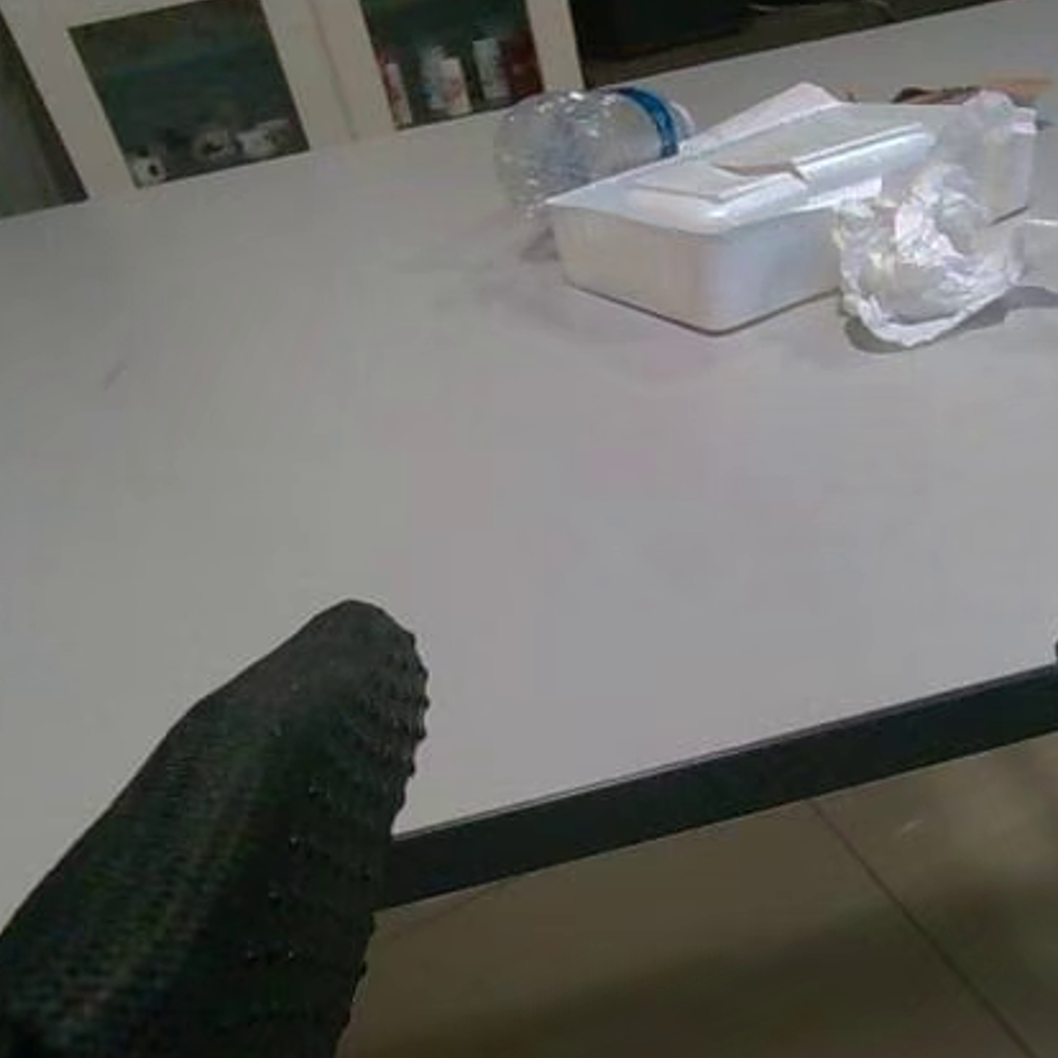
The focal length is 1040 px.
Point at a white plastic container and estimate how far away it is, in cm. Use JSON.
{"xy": [711, 238], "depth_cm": 32.9}
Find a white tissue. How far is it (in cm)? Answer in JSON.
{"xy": [926, 259], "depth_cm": 31.9}
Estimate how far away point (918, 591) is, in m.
0.220
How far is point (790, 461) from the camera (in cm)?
27.0
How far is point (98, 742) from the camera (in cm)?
22.0
